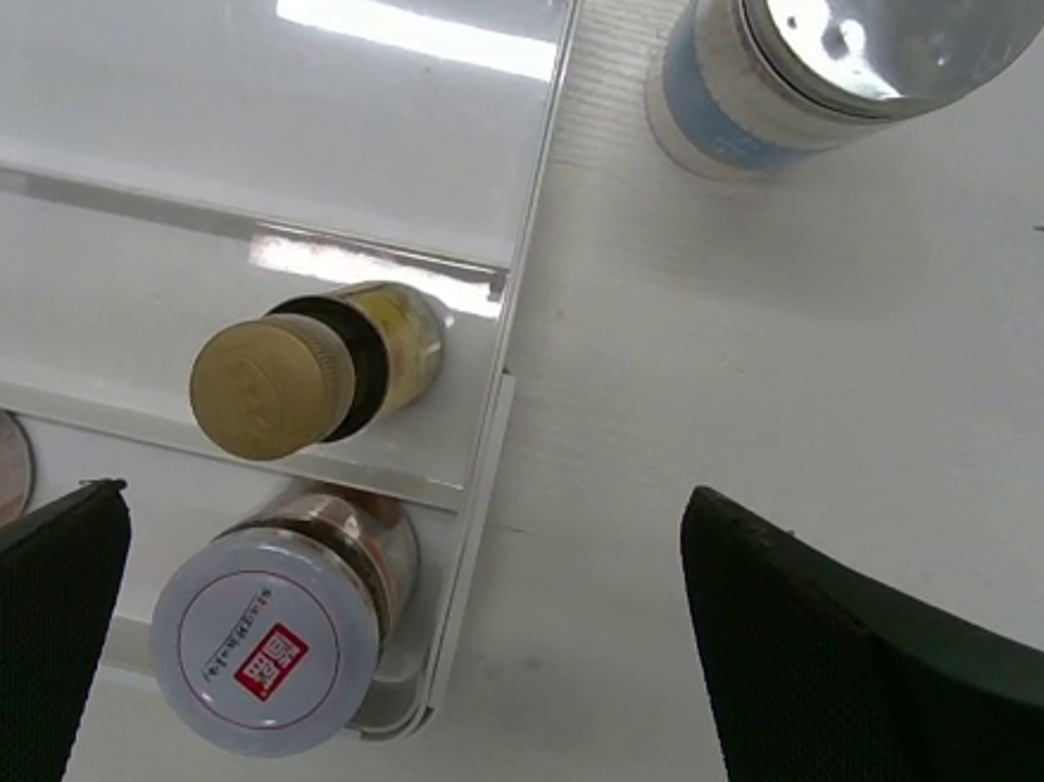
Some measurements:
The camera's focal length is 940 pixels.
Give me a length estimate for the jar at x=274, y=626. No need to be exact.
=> 8 cm
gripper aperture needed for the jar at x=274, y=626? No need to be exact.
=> 6 cm
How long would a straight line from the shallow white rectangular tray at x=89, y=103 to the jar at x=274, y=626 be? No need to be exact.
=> 20 cm
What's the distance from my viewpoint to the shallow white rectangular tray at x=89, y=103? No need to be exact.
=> 33 cm
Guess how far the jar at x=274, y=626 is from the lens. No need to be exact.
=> 25 cm
